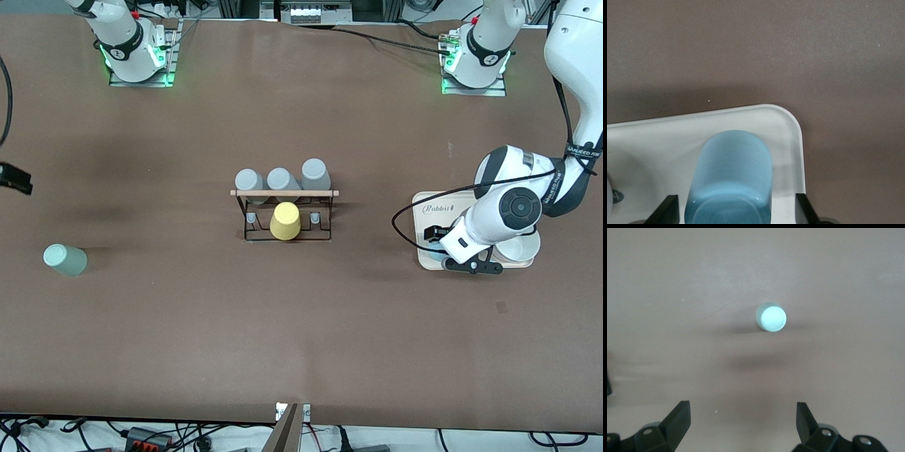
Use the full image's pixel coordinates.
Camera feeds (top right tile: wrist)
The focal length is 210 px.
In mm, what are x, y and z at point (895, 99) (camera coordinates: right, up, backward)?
(138, 12, -208)

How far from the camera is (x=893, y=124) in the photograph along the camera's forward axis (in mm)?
213

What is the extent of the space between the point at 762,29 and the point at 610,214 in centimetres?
24.4

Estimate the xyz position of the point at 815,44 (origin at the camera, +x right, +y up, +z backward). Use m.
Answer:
(0.054, 0.062, -0.194)

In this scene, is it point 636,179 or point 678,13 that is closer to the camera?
point 678,13

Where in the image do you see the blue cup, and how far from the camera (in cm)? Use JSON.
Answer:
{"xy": [730, 188], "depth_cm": 12.3}

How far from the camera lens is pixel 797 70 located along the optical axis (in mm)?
197

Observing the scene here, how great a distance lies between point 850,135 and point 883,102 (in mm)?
44

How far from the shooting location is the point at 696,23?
0.605 ft

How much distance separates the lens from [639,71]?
189 mm

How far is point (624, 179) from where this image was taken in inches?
8.13

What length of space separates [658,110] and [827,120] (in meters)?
0.165

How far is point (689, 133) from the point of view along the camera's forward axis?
0.202 metres

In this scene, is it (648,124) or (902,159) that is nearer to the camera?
(648,124)

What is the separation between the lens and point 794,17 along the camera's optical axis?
18.8 centimetres

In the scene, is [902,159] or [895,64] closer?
[895,64]

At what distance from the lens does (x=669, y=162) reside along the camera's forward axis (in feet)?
0.677

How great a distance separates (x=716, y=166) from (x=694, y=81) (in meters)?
0.088
